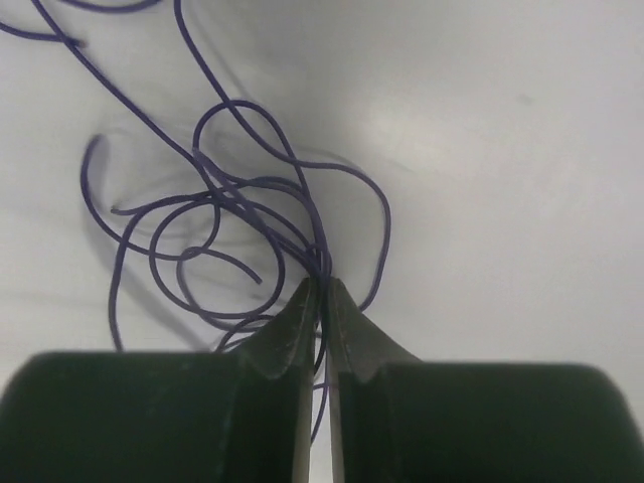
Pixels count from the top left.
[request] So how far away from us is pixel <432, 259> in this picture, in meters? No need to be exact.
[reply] about 0.17 m
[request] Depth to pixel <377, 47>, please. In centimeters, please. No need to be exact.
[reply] about 13 cm
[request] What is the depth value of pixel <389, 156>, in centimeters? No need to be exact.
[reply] about 15 cm
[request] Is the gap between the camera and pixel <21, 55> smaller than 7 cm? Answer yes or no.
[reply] no
